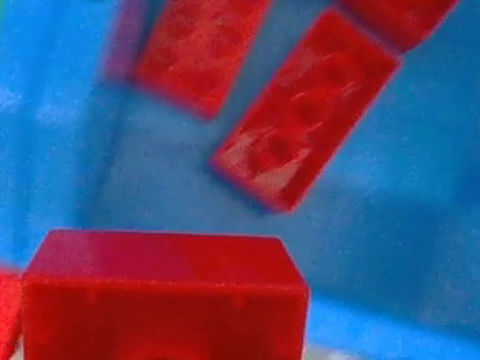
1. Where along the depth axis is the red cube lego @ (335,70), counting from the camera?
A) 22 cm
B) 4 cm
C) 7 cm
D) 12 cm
A
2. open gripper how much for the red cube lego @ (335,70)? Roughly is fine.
3 cm
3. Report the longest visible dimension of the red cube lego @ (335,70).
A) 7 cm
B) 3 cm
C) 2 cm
A
